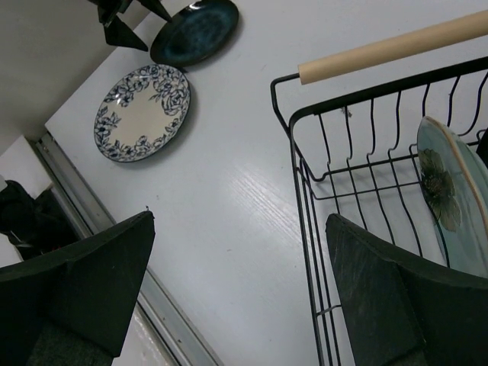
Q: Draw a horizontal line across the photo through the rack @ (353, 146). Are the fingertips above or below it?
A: below
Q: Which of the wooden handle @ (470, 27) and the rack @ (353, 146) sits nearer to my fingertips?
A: the wooden handle
